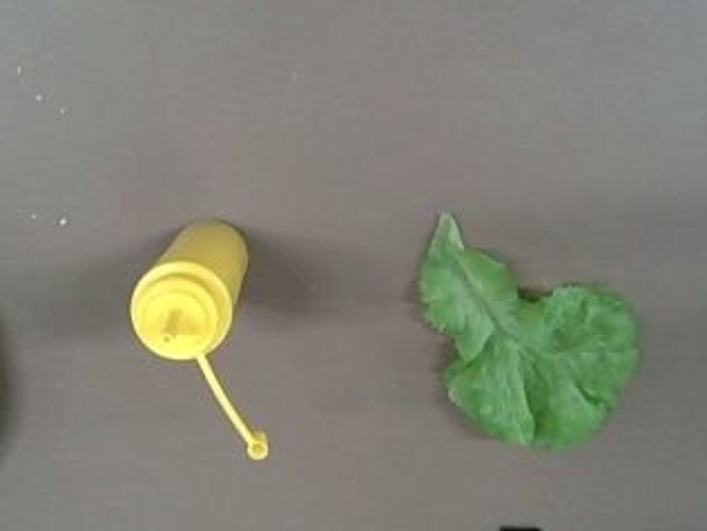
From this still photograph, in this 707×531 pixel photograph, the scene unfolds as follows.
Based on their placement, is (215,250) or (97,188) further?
(97,188)

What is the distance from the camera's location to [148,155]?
1.707ft

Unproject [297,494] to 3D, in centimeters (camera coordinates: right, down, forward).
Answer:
(-3.8, 15.1, 57.6)

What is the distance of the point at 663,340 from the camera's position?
1.860 ft

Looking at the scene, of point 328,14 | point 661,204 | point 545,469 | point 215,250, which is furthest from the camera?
point 545,469

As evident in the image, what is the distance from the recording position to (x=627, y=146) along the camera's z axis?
53.7 cm

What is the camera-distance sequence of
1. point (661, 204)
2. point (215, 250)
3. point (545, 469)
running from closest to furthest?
1. point (215, 250)
2. point (661, 204)
3. point (545, 469)

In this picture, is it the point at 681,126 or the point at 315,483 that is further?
the point at 315,483

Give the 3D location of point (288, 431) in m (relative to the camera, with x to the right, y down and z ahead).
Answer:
(-0.043, 0.108, 0.566)

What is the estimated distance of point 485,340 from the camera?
0.550 m

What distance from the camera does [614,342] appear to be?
0.560 m

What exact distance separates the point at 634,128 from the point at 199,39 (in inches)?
10.64

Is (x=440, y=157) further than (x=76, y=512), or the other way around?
(x=76, y=512)

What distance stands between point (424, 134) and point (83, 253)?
224 millimetres

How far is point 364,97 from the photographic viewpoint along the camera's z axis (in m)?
0.521

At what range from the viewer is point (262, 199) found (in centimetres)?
53.1

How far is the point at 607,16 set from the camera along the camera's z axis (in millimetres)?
519

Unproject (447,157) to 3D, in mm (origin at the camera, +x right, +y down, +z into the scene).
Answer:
(57, -67, 532)

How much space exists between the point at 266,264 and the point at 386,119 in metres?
0.117

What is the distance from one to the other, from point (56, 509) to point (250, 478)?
0.131m

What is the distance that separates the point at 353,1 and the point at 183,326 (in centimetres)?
23.2

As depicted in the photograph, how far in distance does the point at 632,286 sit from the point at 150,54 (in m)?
0.333

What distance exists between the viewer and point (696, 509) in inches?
23.42
